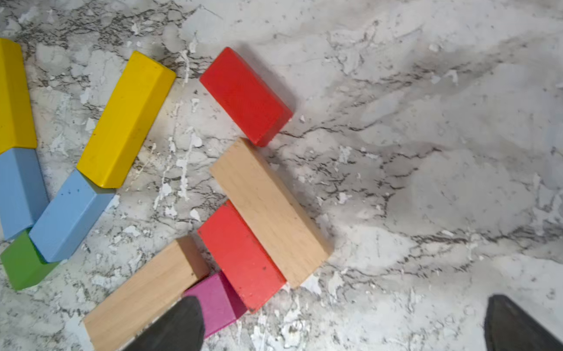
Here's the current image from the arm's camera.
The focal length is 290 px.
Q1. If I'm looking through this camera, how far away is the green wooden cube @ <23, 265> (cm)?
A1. 25.8

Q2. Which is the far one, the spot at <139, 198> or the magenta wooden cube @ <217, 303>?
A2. spot at <139, 198>

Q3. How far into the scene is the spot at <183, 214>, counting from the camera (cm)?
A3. 22.6

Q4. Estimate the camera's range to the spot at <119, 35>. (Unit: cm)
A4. 25.3

